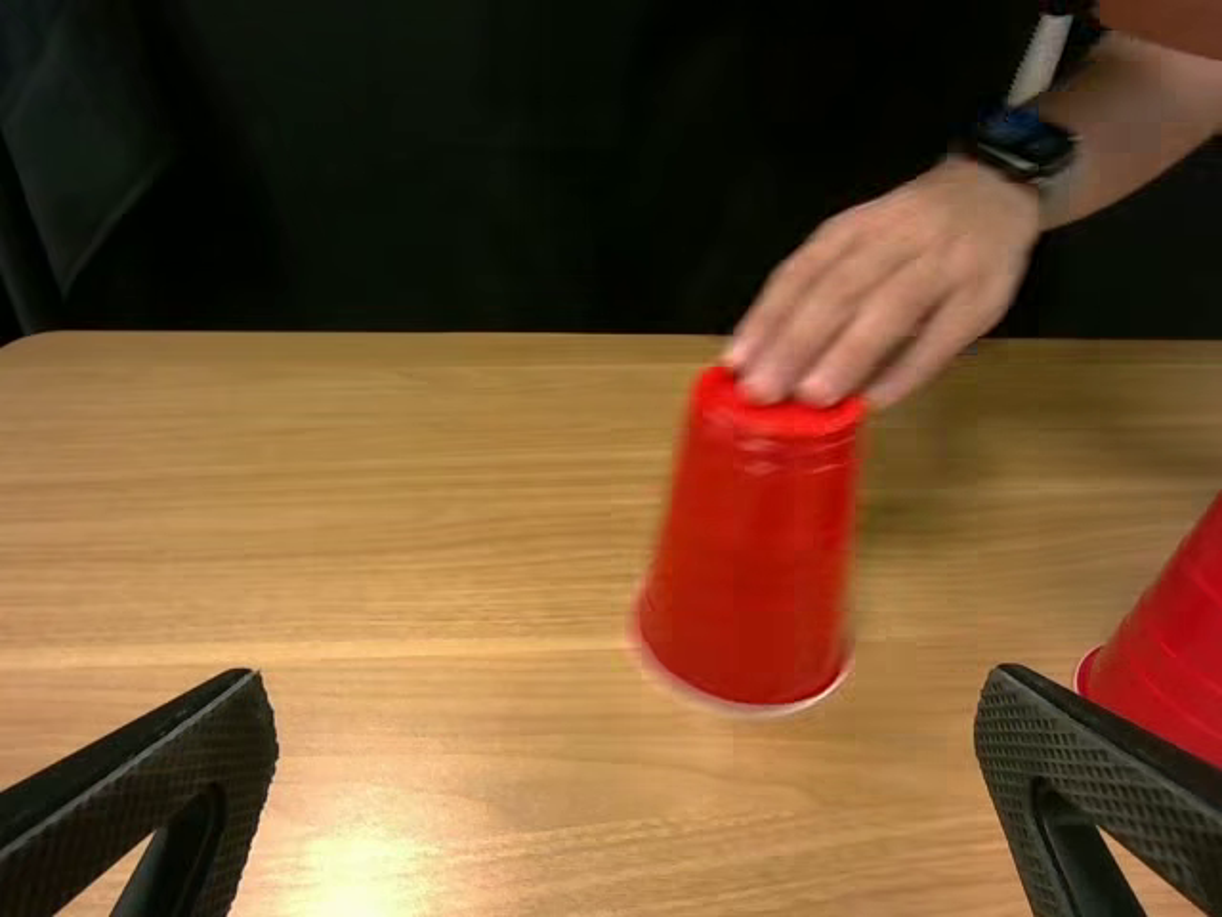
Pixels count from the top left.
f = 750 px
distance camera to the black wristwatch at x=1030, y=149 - 0.331 m
